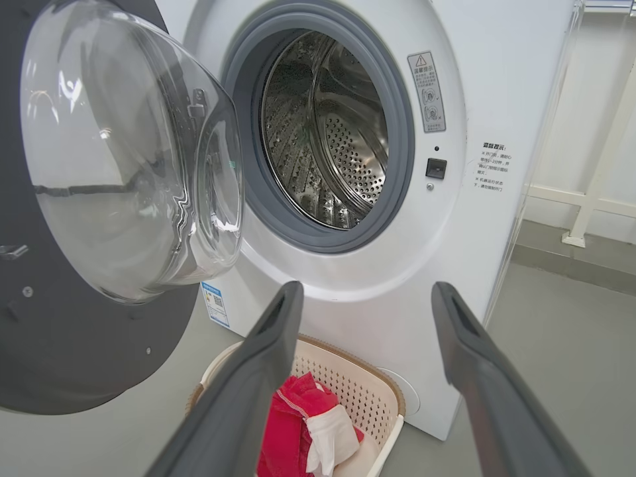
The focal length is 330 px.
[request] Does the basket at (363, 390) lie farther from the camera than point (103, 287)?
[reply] yes
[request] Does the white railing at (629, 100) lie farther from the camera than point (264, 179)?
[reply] yes
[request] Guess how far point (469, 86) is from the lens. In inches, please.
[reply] The depth is 11.5 inches.
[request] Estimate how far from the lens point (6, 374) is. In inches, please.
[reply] 8.5 inches, roughly.
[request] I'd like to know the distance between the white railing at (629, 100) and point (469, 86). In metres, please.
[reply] Looks like 0.816 metres.
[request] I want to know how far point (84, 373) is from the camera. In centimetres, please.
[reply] It's about 27.1 centimetres away.
